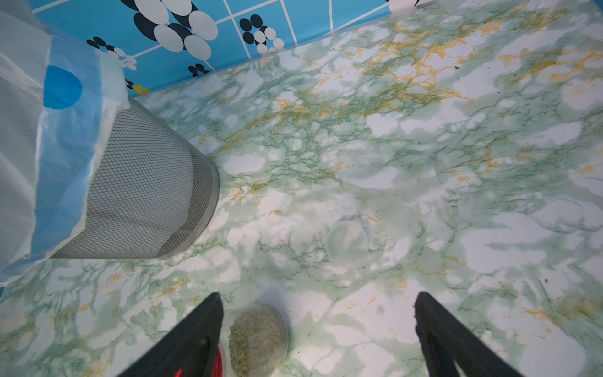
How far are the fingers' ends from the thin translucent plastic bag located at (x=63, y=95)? 20.5 cm
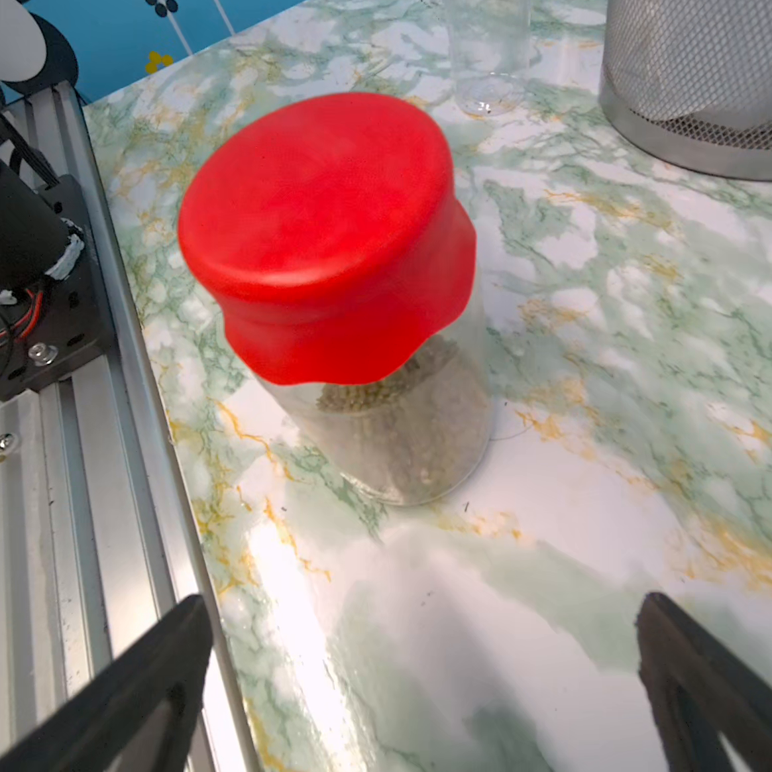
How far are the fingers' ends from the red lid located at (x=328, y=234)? 7.7 cm
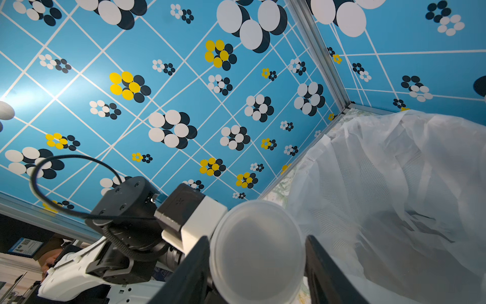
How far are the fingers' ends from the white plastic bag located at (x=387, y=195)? 36.7 cm
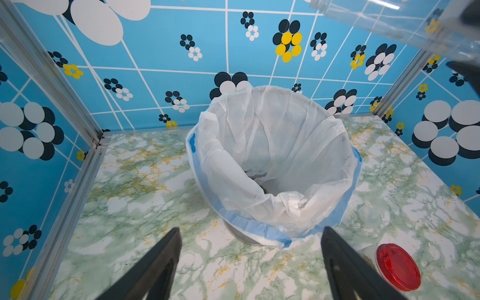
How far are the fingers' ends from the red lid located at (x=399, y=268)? 36.0 cm
